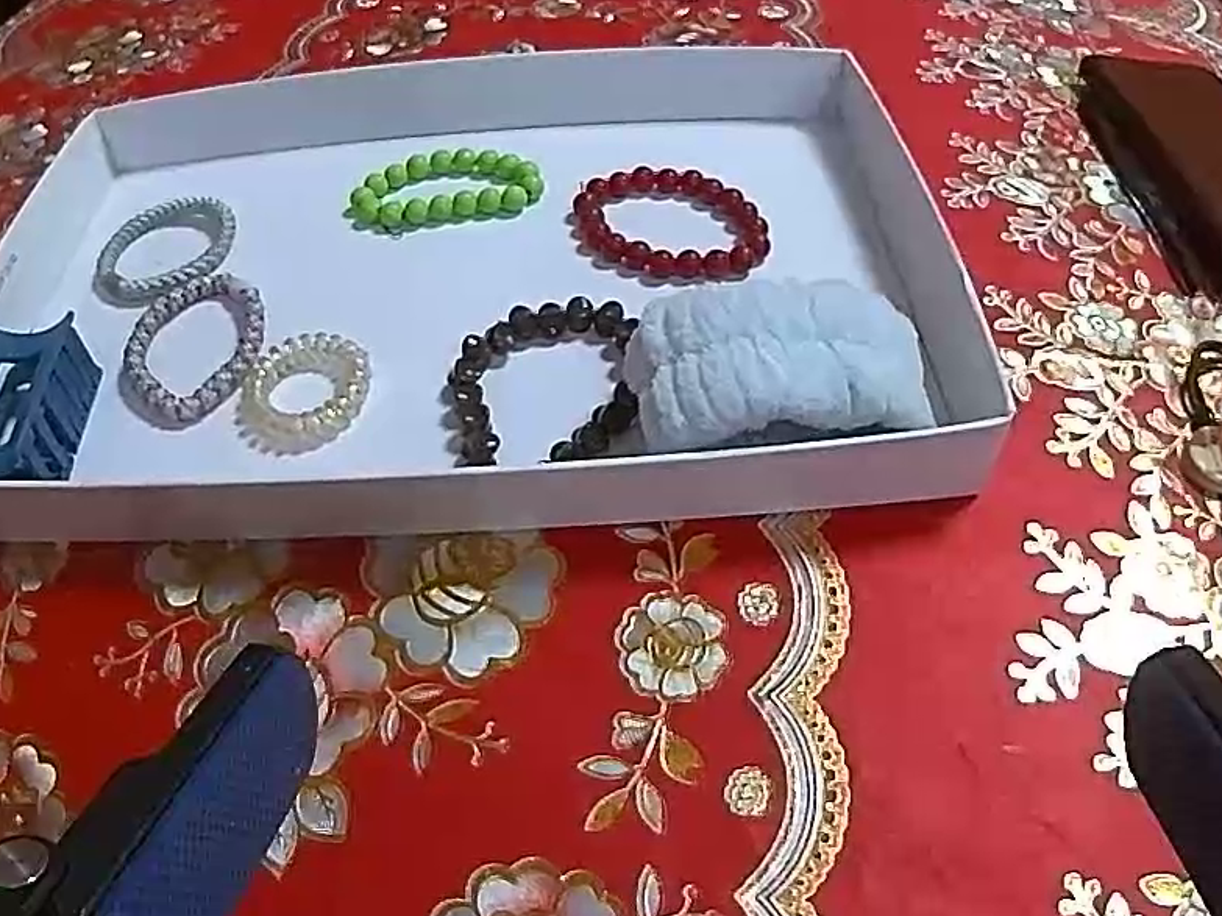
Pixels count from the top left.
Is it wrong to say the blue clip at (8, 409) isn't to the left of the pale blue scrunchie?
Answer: yes
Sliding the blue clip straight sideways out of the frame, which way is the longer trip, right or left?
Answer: right
